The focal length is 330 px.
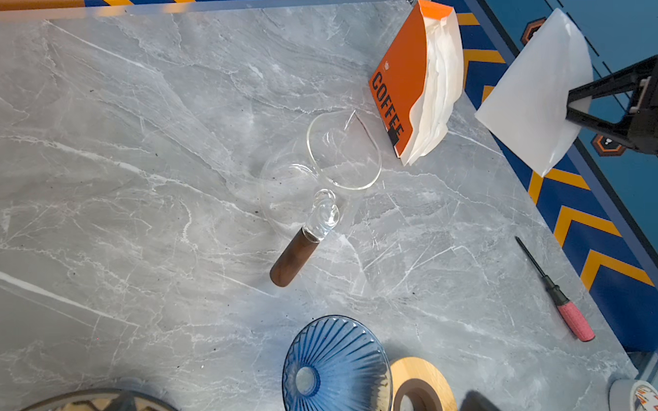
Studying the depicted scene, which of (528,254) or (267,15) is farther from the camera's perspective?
(528,254)

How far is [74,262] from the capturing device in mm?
269

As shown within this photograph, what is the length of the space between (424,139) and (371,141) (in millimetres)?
71

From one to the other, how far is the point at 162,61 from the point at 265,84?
12.4 cm

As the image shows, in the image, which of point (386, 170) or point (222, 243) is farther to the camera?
point (386, 170)

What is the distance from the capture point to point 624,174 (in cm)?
55.4

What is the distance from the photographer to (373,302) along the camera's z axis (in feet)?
1.266

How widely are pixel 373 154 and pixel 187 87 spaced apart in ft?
0.829

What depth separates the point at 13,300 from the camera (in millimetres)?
241

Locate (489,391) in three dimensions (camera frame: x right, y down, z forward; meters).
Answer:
(0.193, 0.211, 0.410)

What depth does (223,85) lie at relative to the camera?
1.332ft

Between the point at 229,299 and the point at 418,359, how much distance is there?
0.208m

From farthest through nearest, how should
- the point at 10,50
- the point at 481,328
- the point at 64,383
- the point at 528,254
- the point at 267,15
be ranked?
the point at 528,254
the point at 267,15
the point at 481,328
the point at 10,50
the point at 64,383

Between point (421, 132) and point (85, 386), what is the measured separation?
43.2 cm

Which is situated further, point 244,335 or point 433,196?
point 433,196

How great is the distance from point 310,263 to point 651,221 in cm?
53.8

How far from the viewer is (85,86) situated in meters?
0.331

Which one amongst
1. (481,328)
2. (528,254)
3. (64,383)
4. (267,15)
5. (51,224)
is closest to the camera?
(64,383)

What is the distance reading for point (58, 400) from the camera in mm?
115

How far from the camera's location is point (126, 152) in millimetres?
325

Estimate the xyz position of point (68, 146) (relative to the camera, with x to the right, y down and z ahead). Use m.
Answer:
(-0.251, -0.053, 0.302)

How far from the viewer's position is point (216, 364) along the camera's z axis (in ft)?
0.948

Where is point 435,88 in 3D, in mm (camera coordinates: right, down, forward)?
(128, -133, 424)
